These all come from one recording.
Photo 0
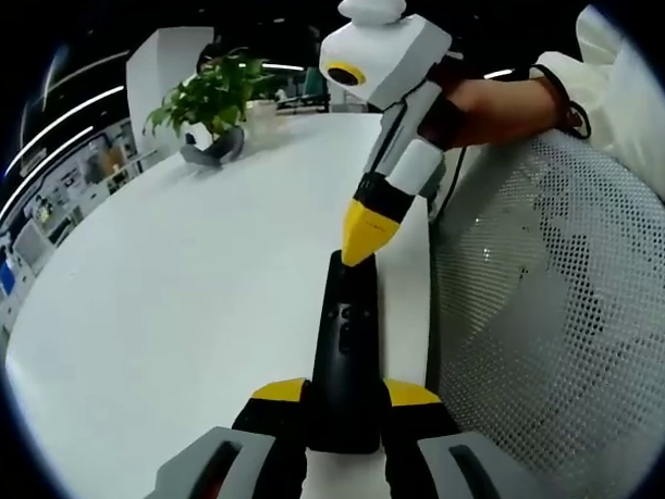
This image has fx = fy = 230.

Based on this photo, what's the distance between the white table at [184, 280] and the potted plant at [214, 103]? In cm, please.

50.5 cm

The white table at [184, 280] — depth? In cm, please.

19.6 cm

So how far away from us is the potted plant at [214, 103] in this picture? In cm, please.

44.8 cm

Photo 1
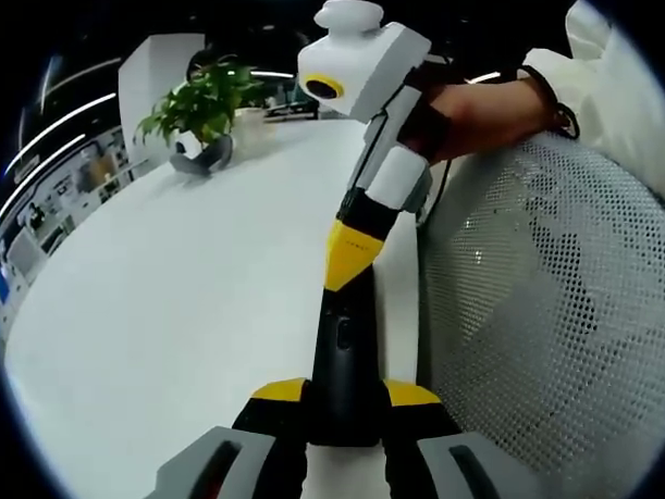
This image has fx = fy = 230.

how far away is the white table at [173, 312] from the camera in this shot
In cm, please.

16.7 cm

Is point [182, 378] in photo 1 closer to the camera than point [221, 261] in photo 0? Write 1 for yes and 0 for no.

1

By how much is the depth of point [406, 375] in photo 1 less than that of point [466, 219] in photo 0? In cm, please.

6.1 cm

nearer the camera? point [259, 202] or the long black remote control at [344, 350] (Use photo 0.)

the long black remote control at [344, 350]

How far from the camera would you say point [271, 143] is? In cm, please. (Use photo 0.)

59.0 cm

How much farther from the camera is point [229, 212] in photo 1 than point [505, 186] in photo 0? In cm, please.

17.1 cm

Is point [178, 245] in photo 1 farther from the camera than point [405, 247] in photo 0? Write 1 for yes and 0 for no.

1

